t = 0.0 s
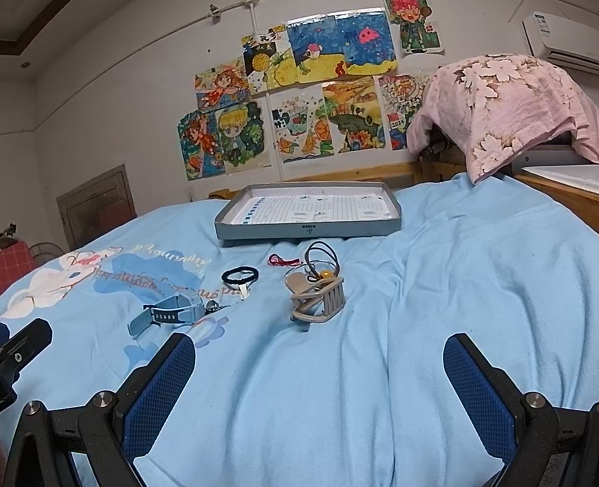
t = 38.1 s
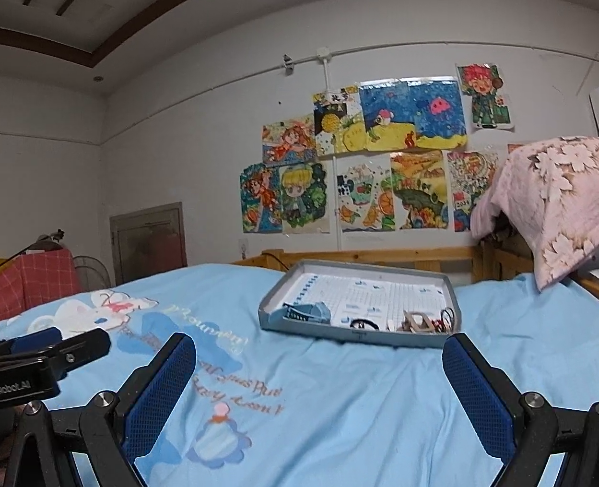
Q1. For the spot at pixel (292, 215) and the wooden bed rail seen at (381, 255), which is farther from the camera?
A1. spot at pixel (292, 215)

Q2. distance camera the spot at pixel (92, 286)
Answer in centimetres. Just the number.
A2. 190.9

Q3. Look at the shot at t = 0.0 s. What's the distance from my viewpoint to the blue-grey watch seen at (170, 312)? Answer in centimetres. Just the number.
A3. 34.3

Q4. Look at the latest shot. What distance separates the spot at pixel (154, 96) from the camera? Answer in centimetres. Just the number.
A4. 189.2

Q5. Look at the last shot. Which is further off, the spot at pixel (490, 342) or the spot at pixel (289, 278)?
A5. spot at pixel (289, 278)

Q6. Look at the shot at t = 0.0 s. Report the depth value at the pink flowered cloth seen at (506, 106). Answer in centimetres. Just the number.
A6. 50.3

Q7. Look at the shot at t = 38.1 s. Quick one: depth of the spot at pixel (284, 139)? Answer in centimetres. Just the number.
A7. 151.0

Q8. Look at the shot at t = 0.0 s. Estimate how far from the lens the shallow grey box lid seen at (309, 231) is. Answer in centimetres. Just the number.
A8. 52.4

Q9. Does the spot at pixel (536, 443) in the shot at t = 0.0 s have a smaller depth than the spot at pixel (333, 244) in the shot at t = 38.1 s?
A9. Yes

